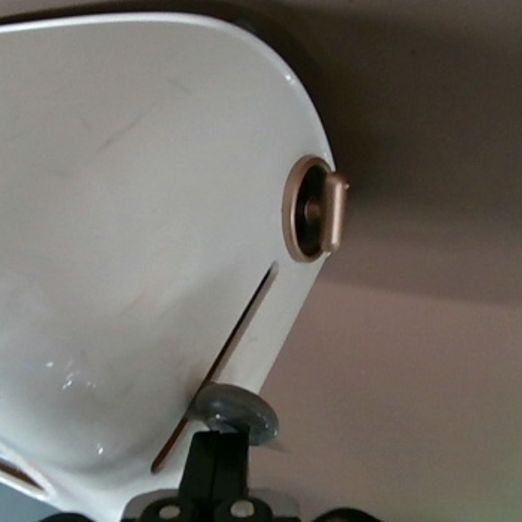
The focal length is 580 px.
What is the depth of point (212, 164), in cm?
17.6
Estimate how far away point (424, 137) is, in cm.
22.3
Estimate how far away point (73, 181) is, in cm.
15.8
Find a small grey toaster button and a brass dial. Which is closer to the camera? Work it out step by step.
Small grey toaster button: at (237, 412), depth ≈ 15.4 cm
Brass dial: at (313, 209), depth ≈ 21.2 cm
Depths: 15.4 < 21.2
Answer: small grey toaster button
